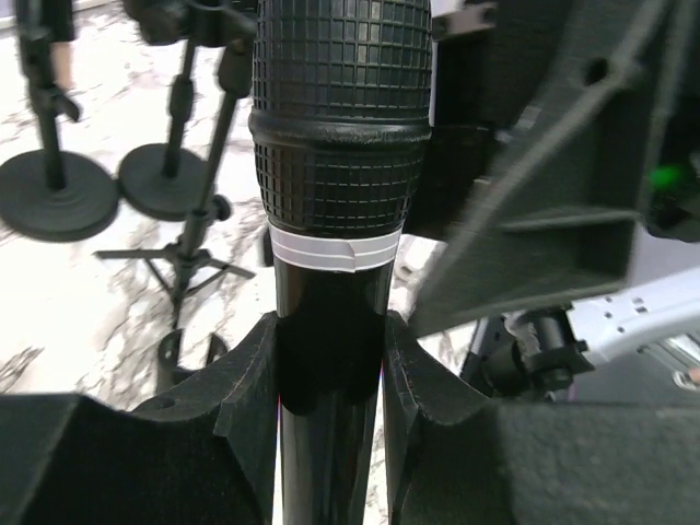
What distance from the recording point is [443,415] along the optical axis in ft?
0.21

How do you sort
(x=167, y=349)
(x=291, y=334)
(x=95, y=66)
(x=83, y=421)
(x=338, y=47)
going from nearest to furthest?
1. (x=83, y=421)
2. (x=338, y=47)
3. (x=291, y=334)
4. (x=167, y=349)
5. (x=95, y=66)

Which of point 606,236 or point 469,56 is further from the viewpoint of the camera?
point 469,56

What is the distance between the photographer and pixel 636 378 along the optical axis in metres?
0.71

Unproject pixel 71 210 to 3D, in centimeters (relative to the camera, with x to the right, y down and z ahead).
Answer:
(-28.4, -5.8, 42.7)

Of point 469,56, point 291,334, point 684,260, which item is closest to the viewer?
point 291,334

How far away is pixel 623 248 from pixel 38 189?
49.5 centimetres

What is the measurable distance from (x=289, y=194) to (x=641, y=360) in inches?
33.37

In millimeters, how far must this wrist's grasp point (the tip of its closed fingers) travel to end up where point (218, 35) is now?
164

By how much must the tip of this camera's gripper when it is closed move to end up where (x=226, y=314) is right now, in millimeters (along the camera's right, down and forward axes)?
(-130, 31, 313)

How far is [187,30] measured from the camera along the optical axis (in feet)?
0.68

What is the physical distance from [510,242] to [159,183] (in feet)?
1.52

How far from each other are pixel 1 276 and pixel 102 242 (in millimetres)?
89

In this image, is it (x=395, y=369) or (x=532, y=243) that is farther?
(x=532, y=243)

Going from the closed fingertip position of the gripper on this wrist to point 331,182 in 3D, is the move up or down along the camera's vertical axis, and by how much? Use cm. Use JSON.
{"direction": "up", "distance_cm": 3.8}

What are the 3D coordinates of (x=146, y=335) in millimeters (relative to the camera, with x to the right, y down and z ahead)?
(-202, 66, 414)

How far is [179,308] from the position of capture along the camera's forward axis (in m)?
0.43

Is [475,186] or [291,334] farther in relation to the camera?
[475,186]

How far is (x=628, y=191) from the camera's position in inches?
5.00

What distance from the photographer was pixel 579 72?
4.49 inches

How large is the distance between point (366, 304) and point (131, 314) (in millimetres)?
377

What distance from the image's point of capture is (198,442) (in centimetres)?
6.1

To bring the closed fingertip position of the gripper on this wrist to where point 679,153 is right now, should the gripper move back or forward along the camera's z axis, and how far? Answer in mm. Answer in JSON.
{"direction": "forward", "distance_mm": 69}

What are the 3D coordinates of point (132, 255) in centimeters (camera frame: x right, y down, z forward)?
(-23.2, -1.3, 44.8)

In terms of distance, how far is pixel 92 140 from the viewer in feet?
1.64

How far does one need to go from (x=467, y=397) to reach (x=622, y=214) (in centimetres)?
8.7

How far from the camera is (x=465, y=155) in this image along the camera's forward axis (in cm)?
17.4
